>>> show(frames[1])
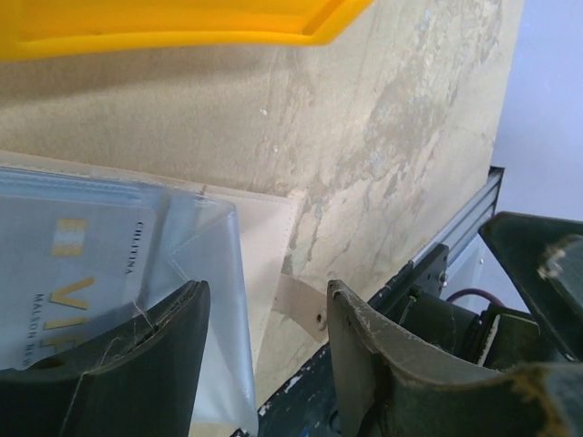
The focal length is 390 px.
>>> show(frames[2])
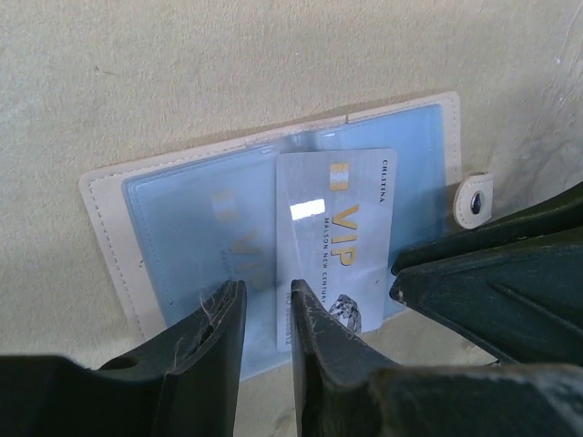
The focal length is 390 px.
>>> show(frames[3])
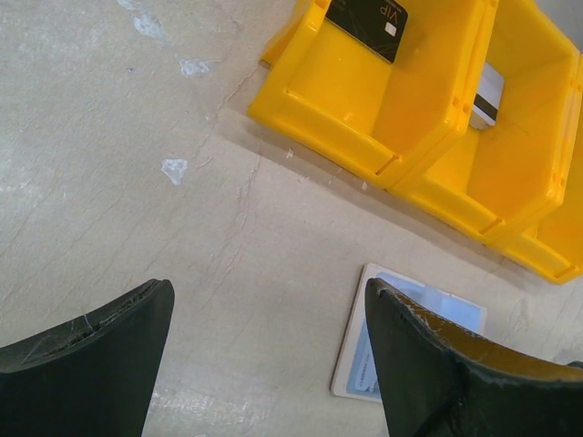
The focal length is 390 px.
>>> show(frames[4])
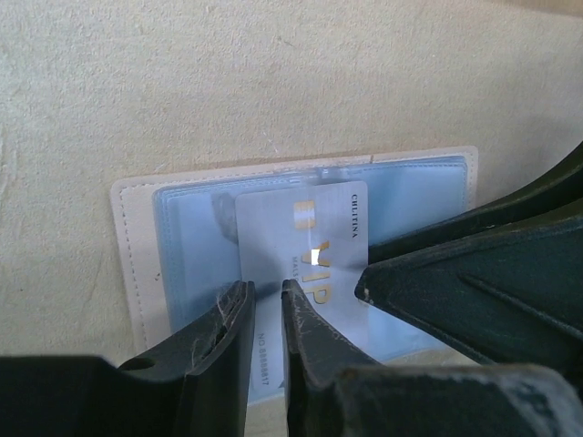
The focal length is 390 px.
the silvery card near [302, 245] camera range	160 millimetres
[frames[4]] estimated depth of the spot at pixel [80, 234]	132 millimetres
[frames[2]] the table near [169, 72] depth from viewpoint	133 millimetres
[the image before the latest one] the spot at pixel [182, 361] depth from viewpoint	245 millimetres
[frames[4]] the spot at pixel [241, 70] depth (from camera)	140 millimetres
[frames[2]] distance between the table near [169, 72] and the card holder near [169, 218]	51 millimetres
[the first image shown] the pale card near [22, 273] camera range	103 millimetres
